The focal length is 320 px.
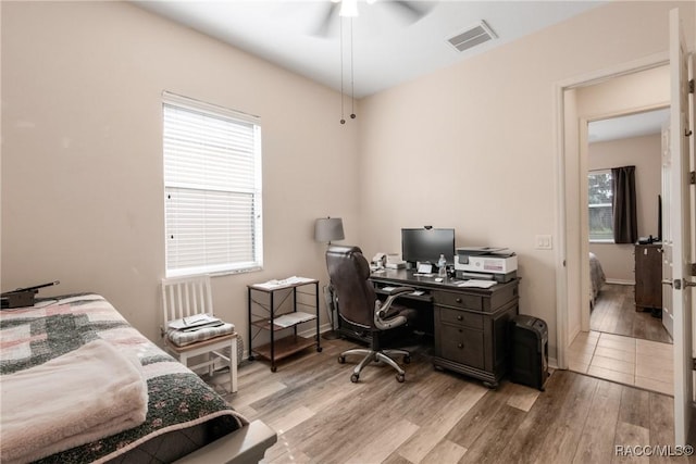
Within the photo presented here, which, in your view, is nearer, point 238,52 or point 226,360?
point 226,360

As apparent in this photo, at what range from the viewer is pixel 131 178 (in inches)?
91.2

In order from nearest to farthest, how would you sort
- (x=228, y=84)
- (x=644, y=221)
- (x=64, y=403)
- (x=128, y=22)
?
1. (x=64, y=403)
2. (x=128, y=22)
3. (x=228, y=84)
4. (x=644, y=221)

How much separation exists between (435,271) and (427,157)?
4.09 feet

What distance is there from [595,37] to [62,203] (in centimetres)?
400

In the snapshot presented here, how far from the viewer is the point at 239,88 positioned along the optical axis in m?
2.93

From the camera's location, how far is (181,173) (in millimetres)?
2619

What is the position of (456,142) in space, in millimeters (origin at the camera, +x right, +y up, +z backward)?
(1104, 910, -3234)

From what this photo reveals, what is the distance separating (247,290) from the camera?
117 inches

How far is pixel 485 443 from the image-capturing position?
179cm

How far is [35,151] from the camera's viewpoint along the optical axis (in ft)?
6.39

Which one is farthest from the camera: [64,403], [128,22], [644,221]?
[644,221]

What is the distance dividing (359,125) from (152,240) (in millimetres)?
2762

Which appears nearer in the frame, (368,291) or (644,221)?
(368,291)

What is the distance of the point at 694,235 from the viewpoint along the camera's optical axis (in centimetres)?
200

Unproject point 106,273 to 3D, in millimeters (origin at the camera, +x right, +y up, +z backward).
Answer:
(-1685, -288, -2209)

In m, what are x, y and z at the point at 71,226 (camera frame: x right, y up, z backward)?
(-1.81, 0.04, -2.07)

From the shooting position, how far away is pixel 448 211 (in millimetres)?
3328

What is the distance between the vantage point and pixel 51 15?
2.01m

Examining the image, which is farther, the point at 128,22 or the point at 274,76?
the point at 274,76

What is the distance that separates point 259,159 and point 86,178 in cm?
136

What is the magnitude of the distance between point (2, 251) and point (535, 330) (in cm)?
352

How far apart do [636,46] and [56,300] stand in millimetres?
4198
